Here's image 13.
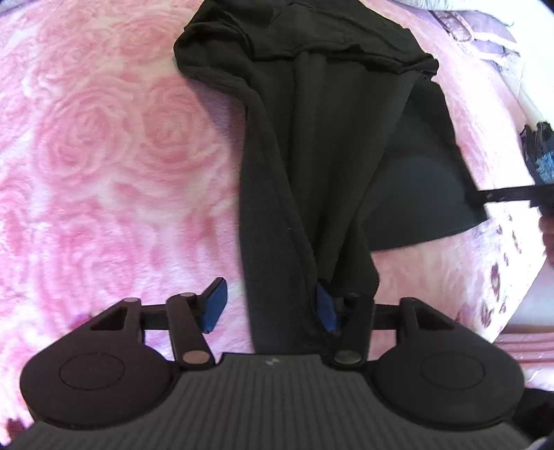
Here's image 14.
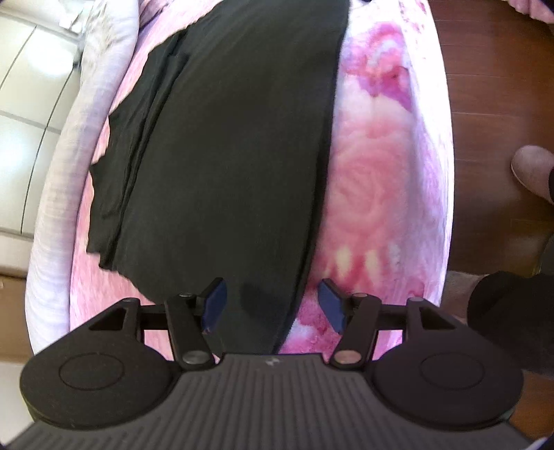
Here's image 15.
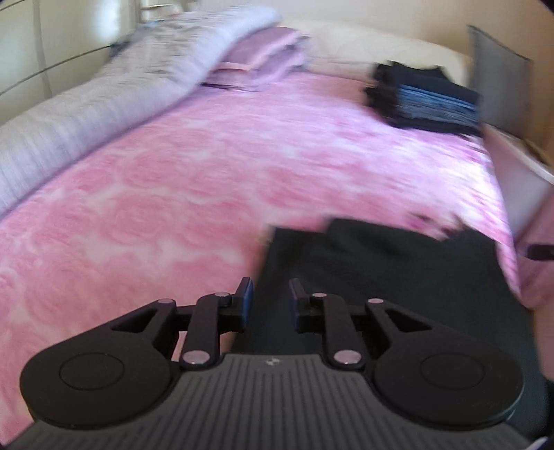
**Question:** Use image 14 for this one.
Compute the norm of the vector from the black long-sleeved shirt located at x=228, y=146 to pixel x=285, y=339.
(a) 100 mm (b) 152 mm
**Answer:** (b)

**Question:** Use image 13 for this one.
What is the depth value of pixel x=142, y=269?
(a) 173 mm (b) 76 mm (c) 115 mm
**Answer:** (a)

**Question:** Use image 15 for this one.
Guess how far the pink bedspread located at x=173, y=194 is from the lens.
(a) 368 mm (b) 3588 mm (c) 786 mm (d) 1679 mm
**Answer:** (a)

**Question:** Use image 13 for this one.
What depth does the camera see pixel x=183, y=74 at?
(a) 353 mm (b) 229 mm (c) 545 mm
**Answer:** (b)

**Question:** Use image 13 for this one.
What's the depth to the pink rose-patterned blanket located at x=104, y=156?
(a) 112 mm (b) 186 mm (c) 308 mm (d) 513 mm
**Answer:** (b)

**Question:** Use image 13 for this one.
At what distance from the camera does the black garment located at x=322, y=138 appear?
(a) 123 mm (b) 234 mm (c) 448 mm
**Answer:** (b)

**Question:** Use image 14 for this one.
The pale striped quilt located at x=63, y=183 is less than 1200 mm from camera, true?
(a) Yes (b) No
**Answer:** (a)

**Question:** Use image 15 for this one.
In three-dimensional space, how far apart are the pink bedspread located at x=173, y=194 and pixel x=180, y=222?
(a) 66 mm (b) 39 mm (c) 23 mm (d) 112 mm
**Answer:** (a)

